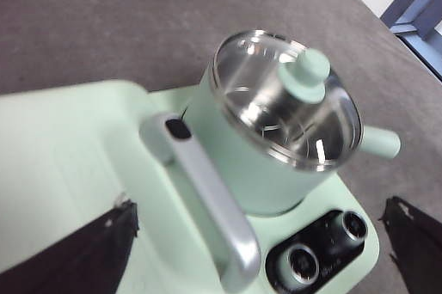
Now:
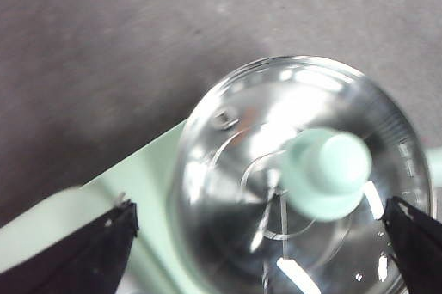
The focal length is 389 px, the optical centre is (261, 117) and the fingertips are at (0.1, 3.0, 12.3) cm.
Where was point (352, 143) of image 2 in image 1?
[320, 55]
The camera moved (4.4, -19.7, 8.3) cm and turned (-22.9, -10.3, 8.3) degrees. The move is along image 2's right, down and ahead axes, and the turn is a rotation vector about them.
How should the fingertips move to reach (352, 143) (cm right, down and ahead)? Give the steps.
Match in image 1: (320, 55)
Lens distortion: small
Corrected for the turn = (320, 55) rotated by (22.9, 10.3, -8.3) degrees = (387, -150)
Parallax in y = -150 − 143 = -293 px
Pixels from centre = -150 − 117 = -267 px
Depth = (focal length × move down − pixels from centre × move ahead) ÷ parallax = (389 × (-19.7) − (-267) × 8.3) ÷ (-293) = (-7663.3 − (-2216.1)) ÷ (-293) = -5447.2 ÷ (-293) = 18.6 cm
Right of the camera = (x − centre x) × depth ÷ focal length = (352 − 261) × 18.6 ÷ 389 = 4.4 cm
Down from the camera = (y − centre y) × depth ÷ focal length = (143 − 117) × 18.6 ÷ 389 = 1.2 cm
Offset = (right, down, depth) − fingertips = (4.4, 1.2, 18.6) − (0.1, 3.0, 12.3) = (4.3, -1.8, 6.3) cm
Between the fingers? no
